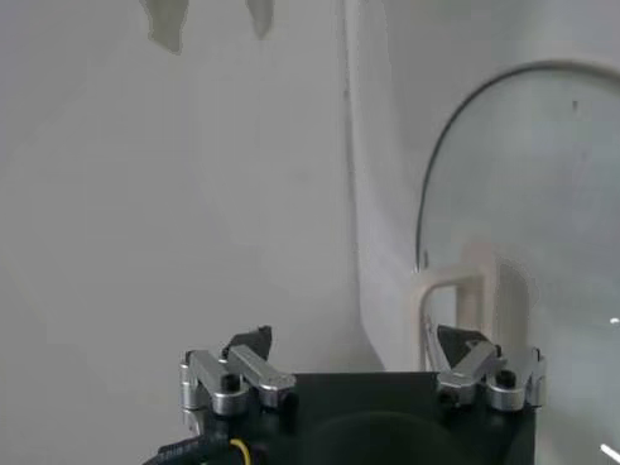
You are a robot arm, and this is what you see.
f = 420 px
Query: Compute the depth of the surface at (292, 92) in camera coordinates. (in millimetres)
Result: 557 millimetres.
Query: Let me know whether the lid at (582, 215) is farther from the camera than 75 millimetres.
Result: Yes.
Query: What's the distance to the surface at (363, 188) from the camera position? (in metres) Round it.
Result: 0.55 metres.
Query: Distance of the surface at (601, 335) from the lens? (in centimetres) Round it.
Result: 18 centimetres.
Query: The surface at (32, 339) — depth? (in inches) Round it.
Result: 23 inches.
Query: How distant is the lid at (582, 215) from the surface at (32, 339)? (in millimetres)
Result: 672 millimetres.
